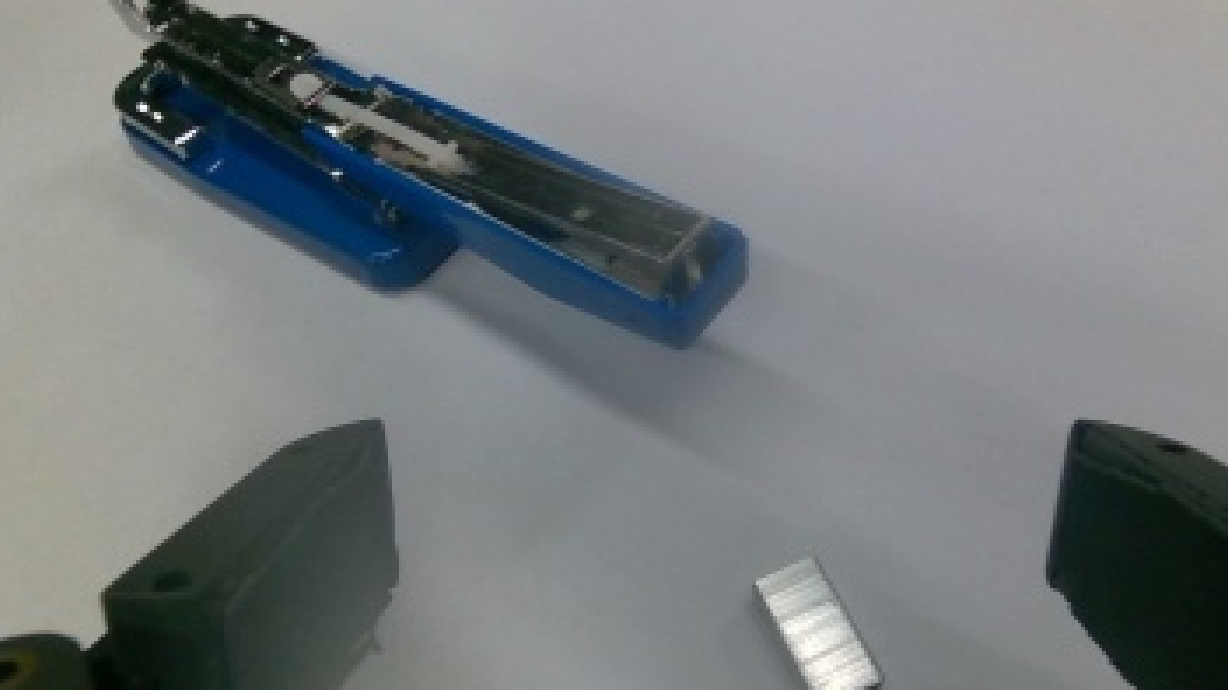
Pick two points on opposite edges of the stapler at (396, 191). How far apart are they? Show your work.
Actual size: about 4.6 cm
Opposite edges: (359, 277), (435, 104)
Apparent size = sqrt((435 - 359)^2 + (277 - 104)^2) = 189 px
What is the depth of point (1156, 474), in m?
0.078
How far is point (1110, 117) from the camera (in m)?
0.193
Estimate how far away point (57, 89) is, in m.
0.264
